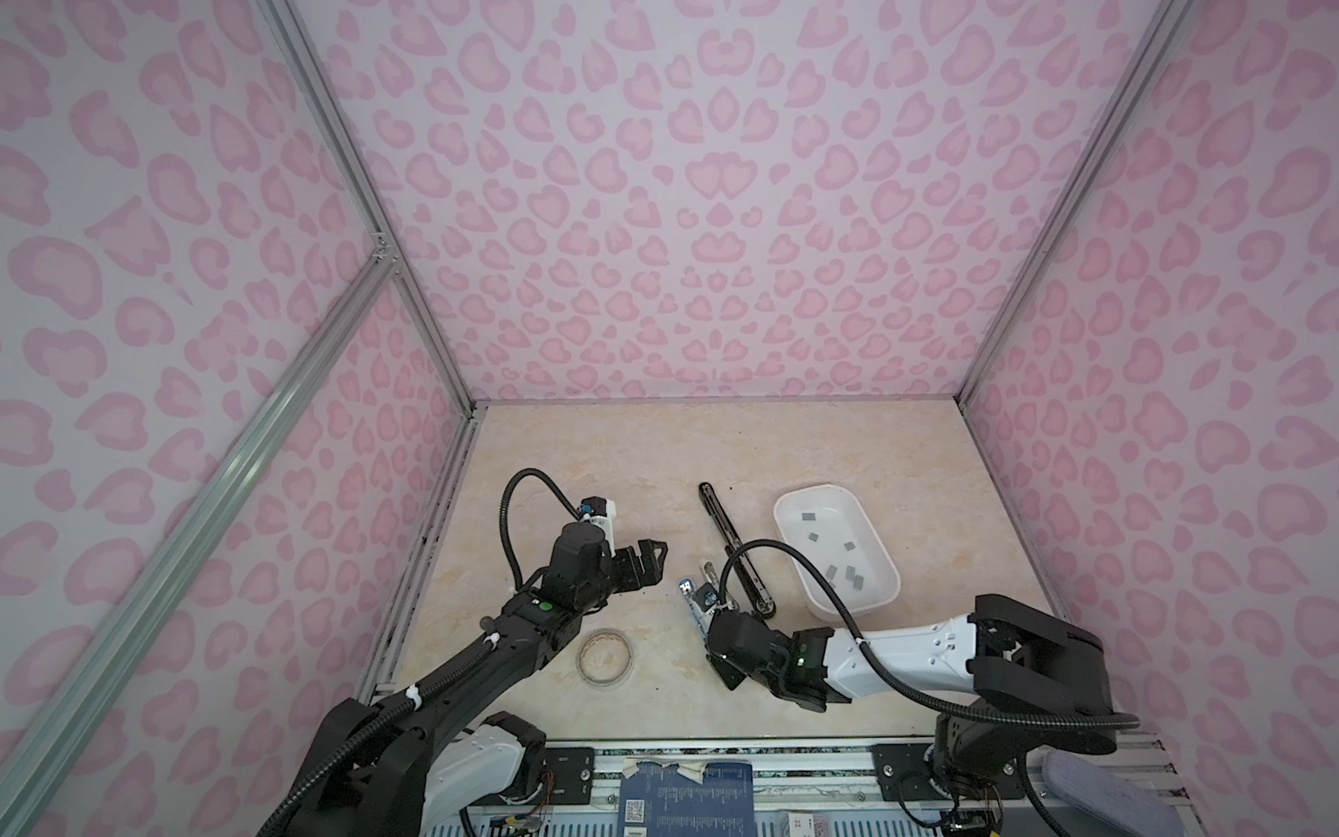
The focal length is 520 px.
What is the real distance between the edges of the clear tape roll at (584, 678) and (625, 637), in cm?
8.9
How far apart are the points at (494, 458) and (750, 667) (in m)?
0.74
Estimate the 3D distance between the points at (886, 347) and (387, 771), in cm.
111.7
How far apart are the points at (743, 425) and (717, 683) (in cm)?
56.4
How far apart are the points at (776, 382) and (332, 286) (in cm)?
88.1
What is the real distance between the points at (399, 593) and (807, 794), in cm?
78.6
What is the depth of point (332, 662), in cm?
82.8
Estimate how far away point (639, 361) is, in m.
1.19
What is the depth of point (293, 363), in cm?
74.4
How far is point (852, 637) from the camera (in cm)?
57.5
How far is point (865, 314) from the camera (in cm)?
109.5
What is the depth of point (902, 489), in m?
1.07
